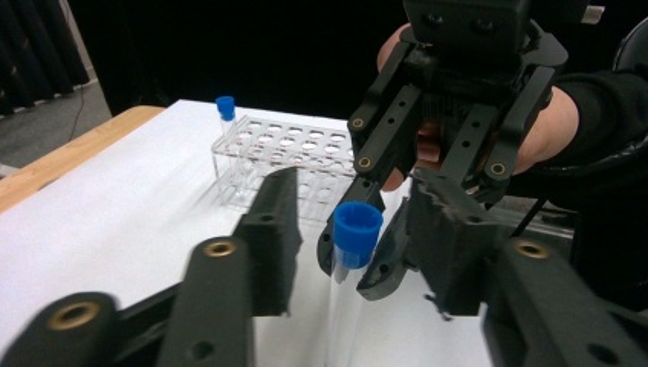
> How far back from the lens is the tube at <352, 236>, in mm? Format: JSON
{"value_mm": 113}
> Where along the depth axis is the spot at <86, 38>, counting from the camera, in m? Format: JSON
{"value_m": 1.198}
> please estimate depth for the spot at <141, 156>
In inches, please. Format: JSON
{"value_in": 17.4}
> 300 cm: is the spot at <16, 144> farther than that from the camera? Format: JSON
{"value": false}
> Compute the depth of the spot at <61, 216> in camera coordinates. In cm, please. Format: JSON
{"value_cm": 34.4}
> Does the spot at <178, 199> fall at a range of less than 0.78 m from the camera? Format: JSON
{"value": true}
